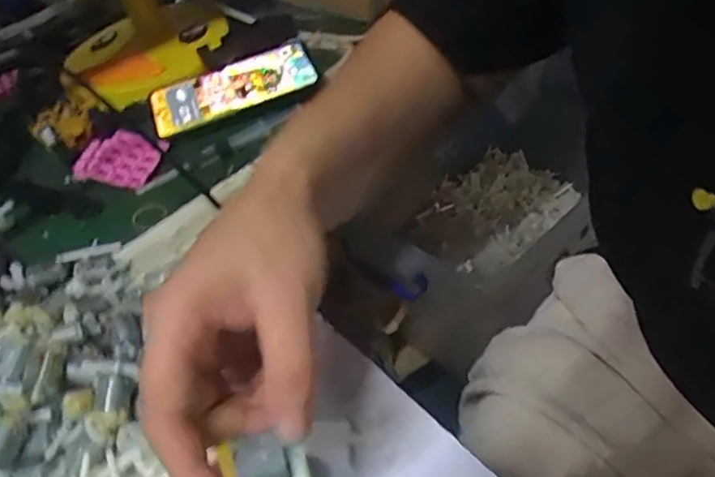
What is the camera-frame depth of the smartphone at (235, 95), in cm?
58.7
